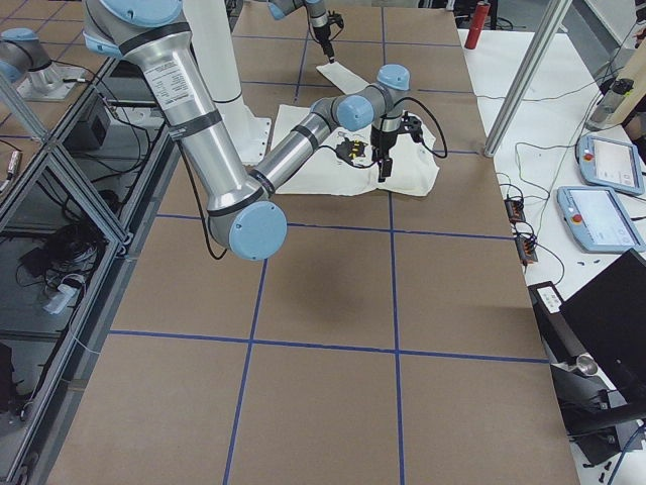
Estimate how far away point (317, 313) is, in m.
1.065
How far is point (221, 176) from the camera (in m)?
0.668
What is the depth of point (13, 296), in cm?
189.3
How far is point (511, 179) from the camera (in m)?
1.504
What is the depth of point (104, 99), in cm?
184.6
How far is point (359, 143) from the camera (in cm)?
146.8
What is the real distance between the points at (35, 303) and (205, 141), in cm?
181.3
